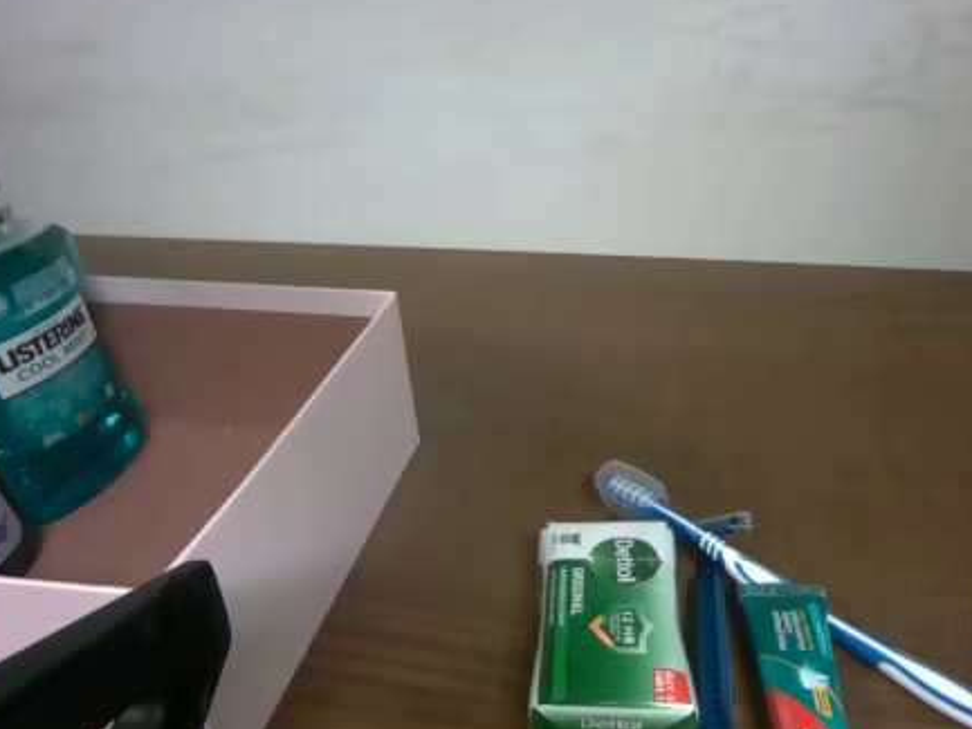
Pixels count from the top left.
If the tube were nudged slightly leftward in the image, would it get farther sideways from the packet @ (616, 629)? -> no
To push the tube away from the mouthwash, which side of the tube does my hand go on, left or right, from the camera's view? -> left
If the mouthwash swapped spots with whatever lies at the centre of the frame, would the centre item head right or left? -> left
